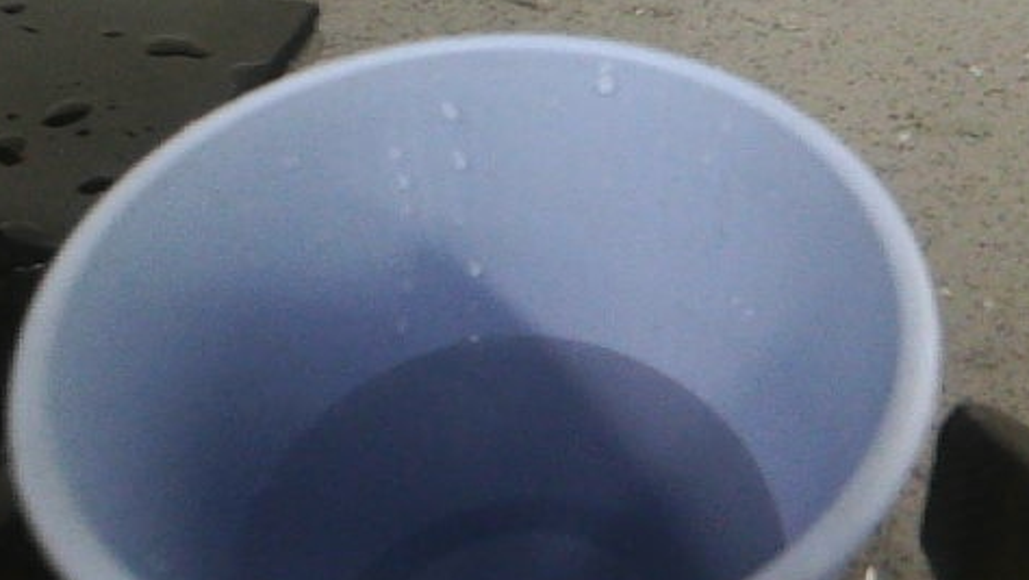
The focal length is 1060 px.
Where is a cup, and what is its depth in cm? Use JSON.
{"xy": [476, 394], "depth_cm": 15.2}
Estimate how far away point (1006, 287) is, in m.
0.240
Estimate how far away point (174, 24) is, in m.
0.328
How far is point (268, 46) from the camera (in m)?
0.317
